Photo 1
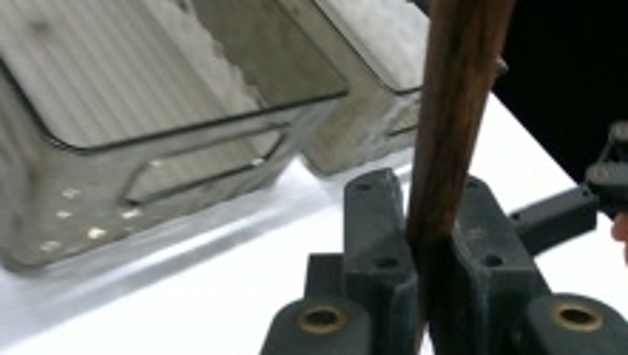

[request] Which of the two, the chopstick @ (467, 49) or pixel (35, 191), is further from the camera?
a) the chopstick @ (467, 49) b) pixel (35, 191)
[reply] b
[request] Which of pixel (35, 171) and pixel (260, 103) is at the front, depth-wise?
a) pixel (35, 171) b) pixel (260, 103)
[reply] a
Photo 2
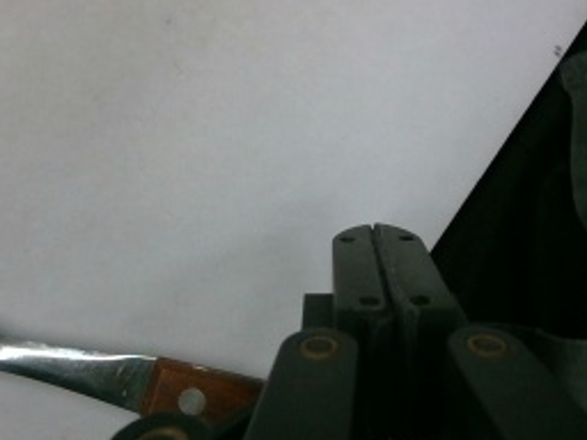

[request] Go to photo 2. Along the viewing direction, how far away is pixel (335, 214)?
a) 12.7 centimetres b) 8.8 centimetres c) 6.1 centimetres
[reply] a
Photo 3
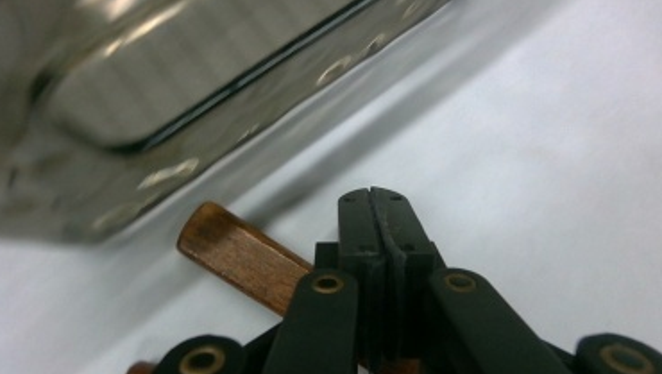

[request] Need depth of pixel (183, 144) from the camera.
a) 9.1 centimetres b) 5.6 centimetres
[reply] a
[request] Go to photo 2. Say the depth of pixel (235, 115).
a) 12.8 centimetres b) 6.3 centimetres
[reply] a
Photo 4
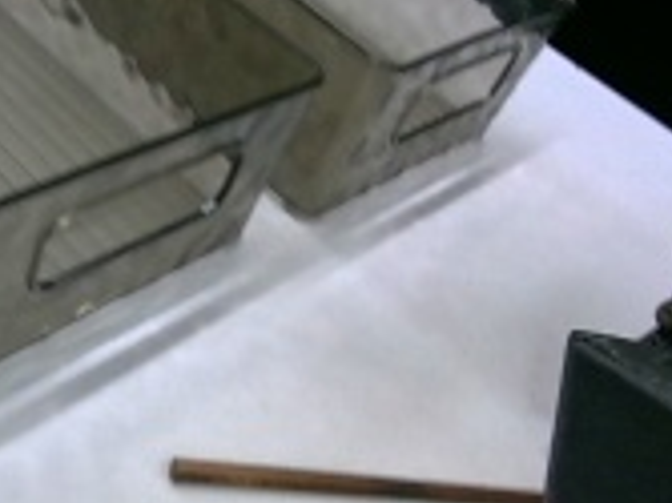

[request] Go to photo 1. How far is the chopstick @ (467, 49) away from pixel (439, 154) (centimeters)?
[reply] 1.6 centimetres
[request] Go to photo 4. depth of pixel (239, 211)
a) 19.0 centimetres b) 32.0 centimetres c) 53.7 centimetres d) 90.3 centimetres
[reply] b
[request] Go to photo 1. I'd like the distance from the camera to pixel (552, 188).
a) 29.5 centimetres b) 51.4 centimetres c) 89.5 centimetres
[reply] b
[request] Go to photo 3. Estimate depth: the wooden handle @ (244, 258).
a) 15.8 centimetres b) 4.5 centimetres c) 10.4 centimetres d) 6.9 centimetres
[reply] c
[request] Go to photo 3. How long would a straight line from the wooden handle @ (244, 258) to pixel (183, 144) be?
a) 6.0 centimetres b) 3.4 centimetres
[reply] b
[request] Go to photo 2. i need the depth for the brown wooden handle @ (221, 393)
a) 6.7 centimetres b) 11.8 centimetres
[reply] b
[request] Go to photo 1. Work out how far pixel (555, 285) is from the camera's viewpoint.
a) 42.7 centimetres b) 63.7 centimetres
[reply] a
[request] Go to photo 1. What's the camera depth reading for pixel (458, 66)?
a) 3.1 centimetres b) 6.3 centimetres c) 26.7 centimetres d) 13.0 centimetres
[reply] b
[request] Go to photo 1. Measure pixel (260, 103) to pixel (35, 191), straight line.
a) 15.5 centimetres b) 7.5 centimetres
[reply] a
